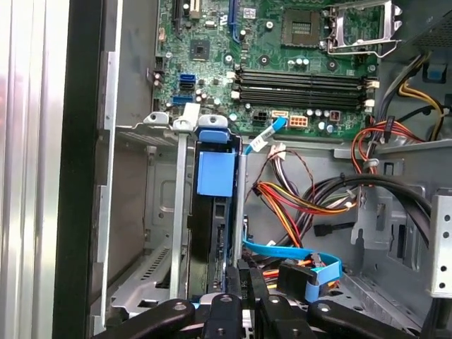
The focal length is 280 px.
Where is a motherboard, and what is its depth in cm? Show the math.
Position in the image: (251, 60)
Edge pixels: (155, 62), (377, 71)
Apparent size = √((377 − 155)² + (71 − 62)²) = 222 px
Real size ≈ 24.5 cm
Depth = focal length × real size / apparent size = 280 × 24.5 / 222 = 30.9 cm
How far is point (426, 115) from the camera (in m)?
0.32
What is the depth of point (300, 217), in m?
0.26
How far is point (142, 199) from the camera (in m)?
0.31
